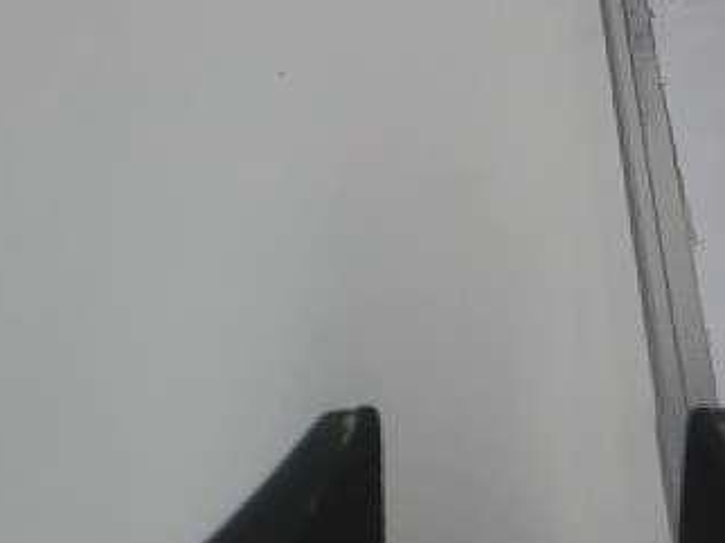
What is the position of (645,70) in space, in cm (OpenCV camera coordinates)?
(11.6, -8.3, 44.4)

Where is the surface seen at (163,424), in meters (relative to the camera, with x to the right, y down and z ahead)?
(-0.068, 0.052, 0.399)

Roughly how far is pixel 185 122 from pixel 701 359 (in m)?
0.240

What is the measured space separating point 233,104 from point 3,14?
0.139m

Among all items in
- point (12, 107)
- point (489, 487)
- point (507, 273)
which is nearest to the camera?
point (489, 487)

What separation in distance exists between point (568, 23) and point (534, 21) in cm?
1.5

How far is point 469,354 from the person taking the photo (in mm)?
390

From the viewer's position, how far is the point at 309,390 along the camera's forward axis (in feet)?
1.296

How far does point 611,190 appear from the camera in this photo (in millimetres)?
418

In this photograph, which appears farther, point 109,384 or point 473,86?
point 473,86

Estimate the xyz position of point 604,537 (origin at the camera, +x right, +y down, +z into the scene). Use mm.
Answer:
(75, 82, 344)

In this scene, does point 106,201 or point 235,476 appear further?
point 106,201

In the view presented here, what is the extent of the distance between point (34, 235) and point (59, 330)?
0.164ft

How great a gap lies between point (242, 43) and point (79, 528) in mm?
225

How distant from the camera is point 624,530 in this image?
344 millimetres

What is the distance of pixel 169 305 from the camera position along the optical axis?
42.8 centimetres

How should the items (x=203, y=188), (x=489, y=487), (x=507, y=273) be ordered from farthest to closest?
(x=203, y=188)
(x=507, y=273)
(x=489, y=487)

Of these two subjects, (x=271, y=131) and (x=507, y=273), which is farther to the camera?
(x=271, y=131)

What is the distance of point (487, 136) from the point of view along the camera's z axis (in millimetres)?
445

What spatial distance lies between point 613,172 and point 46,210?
22.9 centimetres

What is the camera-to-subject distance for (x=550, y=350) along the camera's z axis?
0.384 meters

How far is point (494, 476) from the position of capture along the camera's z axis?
14.29 inches

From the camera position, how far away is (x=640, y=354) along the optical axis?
0.376 metres
